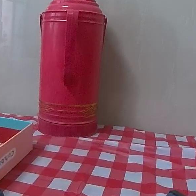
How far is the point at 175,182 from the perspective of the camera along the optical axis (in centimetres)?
40.4

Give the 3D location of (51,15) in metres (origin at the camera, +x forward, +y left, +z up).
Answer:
(0.532, 0.102, 0.189)

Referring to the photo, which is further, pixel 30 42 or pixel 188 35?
pixel 30 42

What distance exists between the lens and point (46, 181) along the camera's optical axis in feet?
1.24

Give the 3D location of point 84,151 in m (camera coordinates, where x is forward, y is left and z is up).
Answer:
(0.505, 0.028, -0.109)

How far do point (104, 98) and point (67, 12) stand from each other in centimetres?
29.3

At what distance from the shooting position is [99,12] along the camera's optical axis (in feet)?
1.81

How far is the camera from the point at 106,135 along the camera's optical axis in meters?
0.61

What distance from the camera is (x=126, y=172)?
0.43 metres

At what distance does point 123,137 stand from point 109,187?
236 mm

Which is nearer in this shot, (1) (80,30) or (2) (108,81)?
(1) (80,30)

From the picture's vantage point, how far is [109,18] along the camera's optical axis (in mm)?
659

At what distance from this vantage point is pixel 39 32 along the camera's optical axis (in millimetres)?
702

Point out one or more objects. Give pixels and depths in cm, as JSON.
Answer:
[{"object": "worktop", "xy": [126, 174], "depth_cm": 42.2}]

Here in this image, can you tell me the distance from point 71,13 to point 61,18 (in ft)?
0.17

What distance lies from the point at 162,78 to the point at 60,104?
0.29 metres

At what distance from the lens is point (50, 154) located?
0.48 metres

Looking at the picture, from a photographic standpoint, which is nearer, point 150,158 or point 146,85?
point 150,158
